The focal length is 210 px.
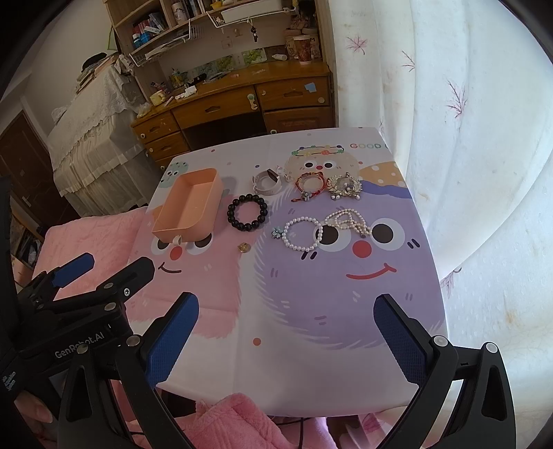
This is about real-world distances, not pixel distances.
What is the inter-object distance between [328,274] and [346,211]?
13.1cm

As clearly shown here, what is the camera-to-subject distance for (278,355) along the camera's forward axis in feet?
0.925

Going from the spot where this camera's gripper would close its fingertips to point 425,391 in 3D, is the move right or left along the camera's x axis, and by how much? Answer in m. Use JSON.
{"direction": "right", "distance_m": 0.043}

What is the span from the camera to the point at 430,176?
0.939 feet

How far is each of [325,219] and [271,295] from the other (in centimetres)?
16.7

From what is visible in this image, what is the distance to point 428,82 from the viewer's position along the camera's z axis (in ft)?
0.618

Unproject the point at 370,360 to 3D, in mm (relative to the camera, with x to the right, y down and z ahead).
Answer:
(123, 178, 253)

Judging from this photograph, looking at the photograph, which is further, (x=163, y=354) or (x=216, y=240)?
(x=216, y=240)

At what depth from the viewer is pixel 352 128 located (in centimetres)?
54.1

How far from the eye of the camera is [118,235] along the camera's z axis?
675 mm

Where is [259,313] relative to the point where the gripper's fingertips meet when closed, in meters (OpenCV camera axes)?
(-0.044, 0.085, 0.192)

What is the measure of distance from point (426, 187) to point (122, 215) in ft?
3.547

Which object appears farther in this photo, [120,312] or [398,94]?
[398,94]

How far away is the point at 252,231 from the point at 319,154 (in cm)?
26.1

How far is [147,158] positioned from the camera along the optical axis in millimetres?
1221

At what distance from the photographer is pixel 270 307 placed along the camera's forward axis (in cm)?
32.3

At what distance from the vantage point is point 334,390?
240 millimetres

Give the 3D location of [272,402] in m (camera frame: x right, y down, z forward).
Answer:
(-0.020, 0.243, 0.243)

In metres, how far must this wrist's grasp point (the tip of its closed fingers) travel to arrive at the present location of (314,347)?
0.200

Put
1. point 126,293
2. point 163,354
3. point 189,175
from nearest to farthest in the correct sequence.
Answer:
point 163,354 < point 126,293 < point 189,175

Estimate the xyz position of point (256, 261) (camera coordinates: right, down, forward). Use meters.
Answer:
(-0.052, 0.042, 0.370)

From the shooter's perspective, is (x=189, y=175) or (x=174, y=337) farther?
(x=189, y=175)

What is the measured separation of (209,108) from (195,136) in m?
0.294

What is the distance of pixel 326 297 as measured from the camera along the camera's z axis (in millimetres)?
317

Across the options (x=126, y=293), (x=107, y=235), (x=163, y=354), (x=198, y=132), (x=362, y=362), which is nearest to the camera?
(x=163, y=354)

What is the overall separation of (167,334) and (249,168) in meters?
0.490

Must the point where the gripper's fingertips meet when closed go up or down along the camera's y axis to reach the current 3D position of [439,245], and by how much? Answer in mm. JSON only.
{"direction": "up", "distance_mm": 24}
